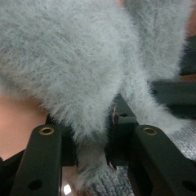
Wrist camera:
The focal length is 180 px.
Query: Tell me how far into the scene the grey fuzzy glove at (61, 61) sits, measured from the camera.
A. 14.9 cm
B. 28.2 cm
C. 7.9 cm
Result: C. 7.9 cm
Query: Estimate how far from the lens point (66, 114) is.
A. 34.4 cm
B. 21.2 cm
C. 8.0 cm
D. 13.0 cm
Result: C. 8.0 cm
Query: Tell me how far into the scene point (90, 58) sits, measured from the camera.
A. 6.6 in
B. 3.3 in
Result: B. 3.3 in
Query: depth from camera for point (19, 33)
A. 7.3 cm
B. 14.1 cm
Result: A. 7.3 cm
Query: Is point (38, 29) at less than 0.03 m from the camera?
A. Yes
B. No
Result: B. No
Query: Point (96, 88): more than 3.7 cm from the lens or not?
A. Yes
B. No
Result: A. Yes
